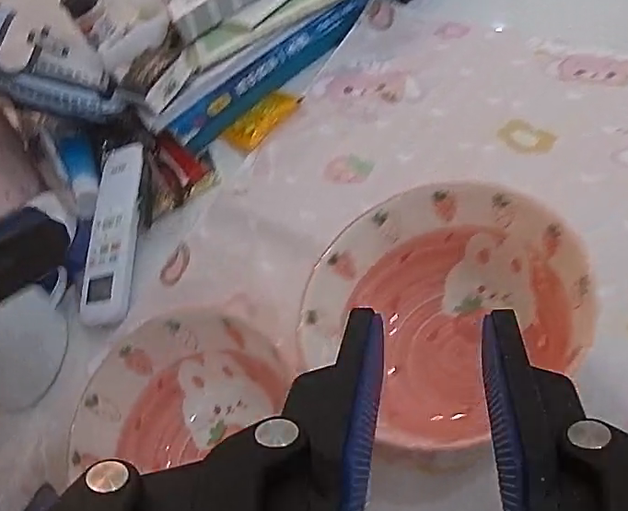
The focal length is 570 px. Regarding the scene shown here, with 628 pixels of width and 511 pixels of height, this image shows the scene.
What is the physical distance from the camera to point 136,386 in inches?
10.02

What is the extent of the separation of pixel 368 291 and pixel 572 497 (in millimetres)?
205

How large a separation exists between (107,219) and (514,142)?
11.37 inches

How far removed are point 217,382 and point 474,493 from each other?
4.94 inches

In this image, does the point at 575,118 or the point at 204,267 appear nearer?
the point at 575,118

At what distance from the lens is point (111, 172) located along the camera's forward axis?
421 millimetres

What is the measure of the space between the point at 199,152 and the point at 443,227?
23.9 centimetres

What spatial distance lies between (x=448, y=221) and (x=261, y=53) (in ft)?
0.794

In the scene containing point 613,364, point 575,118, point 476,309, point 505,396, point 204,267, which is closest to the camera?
point 505,396

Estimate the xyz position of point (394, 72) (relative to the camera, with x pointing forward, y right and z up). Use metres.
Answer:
(0.403, 0.058, 0.136)

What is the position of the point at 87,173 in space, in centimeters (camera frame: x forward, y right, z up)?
(43.2, -18.6, 6.0)

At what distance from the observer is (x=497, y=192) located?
23.9 cm

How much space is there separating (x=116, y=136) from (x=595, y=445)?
459mm

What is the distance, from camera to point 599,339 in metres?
0.241

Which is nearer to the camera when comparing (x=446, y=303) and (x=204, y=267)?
(x=446, y=303)

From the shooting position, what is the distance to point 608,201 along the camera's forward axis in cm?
27.6

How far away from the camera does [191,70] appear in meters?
0.421

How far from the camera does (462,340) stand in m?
0.264

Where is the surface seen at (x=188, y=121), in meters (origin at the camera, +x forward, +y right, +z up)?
(0.417, -0.098, 0.098)

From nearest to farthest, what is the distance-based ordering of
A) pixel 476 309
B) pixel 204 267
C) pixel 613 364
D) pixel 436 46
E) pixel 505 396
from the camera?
pixel 505 396 < pixel 613 364 < pixel 476 309 < pixel 204 267 < pixel 436 46

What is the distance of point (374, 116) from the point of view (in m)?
0.381

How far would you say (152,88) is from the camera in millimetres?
402

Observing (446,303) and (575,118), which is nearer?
(446,303)
